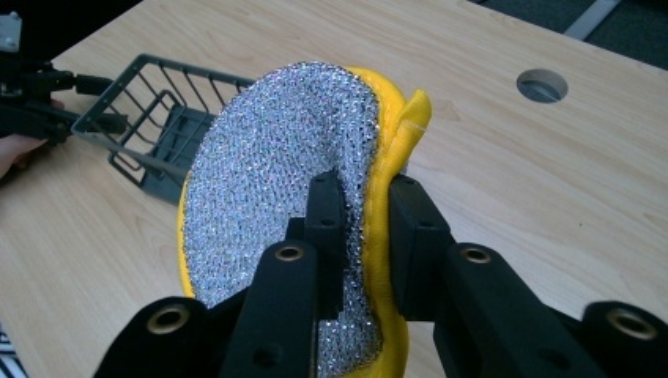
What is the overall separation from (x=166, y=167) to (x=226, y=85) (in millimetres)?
209

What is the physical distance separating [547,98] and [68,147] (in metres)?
0.54

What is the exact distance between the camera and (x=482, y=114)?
0.35 meters

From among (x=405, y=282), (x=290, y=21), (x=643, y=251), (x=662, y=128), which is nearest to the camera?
(x=405, y=282)

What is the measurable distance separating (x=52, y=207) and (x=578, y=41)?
23.78 inches

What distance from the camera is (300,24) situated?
45.5 centimetres

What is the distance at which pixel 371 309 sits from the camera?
8.9 cm

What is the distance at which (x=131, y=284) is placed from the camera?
30.7 centimetres

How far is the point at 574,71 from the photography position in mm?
364

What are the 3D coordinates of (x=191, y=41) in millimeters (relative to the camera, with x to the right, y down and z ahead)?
(-194, -201, 465)

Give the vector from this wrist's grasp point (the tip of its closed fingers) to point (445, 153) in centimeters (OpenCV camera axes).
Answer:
(10.0, -4.1, 22.2)

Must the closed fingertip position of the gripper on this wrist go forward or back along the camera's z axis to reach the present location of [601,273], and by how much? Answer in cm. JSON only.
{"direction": "forward", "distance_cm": 15.2}

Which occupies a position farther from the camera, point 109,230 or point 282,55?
point 282,55

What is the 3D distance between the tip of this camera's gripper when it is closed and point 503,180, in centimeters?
24.9

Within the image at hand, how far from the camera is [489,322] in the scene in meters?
0.05

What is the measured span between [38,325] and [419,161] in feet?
1.23

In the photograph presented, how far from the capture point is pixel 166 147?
325 millimetres

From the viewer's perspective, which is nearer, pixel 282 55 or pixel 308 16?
pixel 282 55

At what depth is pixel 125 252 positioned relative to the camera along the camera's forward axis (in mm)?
323

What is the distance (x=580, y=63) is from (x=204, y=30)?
0.47 m

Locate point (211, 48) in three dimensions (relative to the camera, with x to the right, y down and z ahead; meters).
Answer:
(-0.161, -0.187, 0.452)

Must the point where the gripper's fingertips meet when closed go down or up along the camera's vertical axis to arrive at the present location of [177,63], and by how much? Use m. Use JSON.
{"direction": "up", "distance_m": 0.112}

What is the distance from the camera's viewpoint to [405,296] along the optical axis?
77mm

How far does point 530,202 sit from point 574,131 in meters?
0.10

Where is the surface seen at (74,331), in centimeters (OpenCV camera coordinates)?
(-22.3, 12.3, 29.3)

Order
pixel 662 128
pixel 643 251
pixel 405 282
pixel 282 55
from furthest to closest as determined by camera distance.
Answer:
pixel 282 55, pixel 662 128, pixel 643 251, pixel 405 282

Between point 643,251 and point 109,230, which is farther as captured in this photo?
point 109,230
